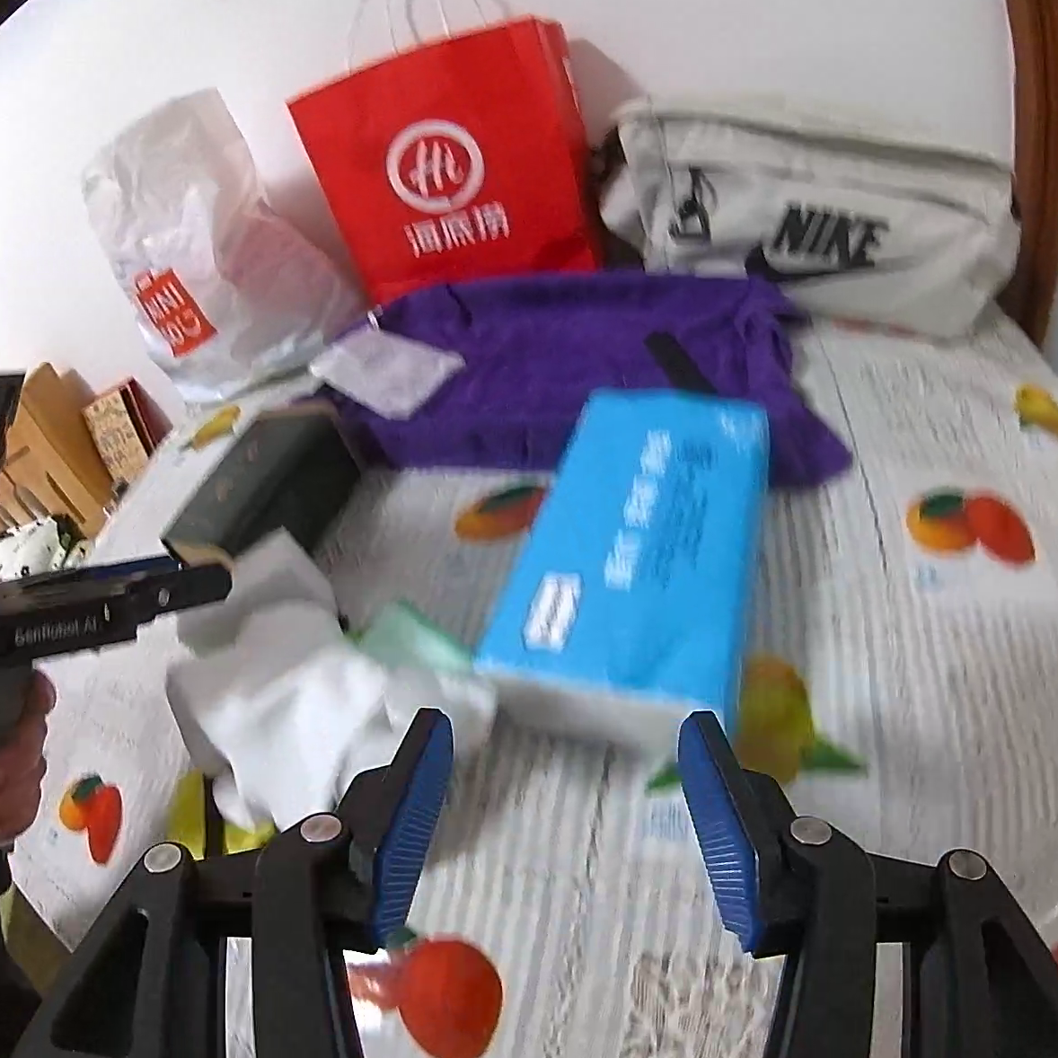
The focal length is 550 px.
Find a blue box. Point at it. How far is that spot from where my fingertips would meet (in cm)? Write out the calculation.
Where the fingertips would meet: at (570, 734), depth ≈ 12.9 cm
Blue box: at (616, 630), depth ≈ 17.9 cm
Forward = object depth − fingertip depth = 17.9 − 12.9 = 5.0 cm
Right of the fingertips ≈ 1.5 cm
Down from the fingertips ≈ -2.1 cm
Straight-line distance = √(forward² + right² + down²) = √(5.0² + 1.5² + (-2.1)²) = 5.6 cm
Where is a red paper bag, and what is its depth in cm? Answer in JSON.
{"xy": [446, 151], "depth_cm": 34.7}
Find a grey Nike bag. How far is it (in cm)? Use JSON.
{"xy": [866, 224], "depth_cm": 30.2}
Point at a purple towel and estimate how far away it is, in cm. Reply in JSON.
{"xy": [542, 342], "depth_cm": 40.7}
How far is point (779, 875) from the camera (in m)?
0.069
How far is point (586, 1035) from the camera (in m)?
0.145
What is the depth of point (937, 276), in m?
0.308
